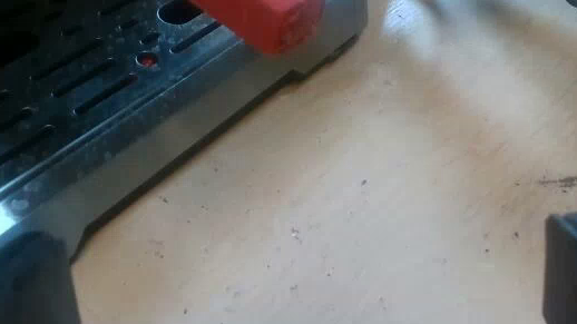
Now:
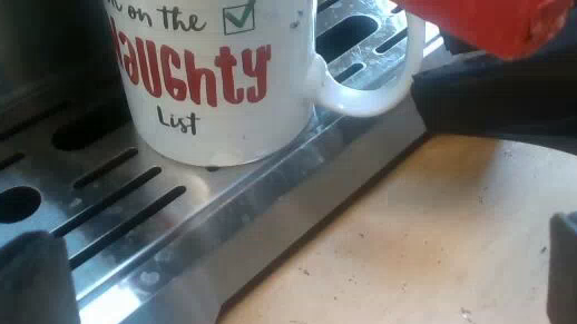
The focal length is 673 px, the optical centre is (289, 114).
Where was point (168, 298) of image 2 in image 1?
[35, 222]
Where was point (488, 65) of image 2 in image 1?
hidden
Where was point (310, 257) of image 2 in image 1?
[169, 187]
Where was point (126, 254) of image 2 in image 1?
out of view
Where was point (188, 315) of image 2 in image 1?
[55, 235]
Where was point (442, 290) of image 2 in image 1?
[278, 214]
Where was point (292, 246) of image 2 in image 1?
[155, 178]
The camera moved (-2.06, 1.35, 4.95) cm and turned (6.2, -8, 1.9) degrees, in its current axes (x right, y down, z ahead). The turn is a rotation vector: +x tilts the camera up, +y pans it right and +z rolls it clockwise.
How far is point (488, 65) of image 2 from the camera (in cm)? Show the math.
Same point in image 1: hidden, so can't triangulate
Estimated depth: about 21.6 cm
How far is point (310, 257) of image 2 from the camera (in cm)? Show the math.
Same point in image 1: (169, 187)
Lens distortion: small
Corrected for the turn = (169, 187) rotated by (-6.2, 8, -1.9) degrees = (267, 263)
Disparity in x = 267 - 310 = -43 px
Pixels from centre = 267 - 289 = -22 px
Depth = (focal length * move right - pixels from centre * move ahead) / disparity = (673 * (-2.06) - (-22) * 4.95) / (-43) = (-1386.38 - (-108.9)) / (-43) = -1277.48 / (-43) = 29.7 cm
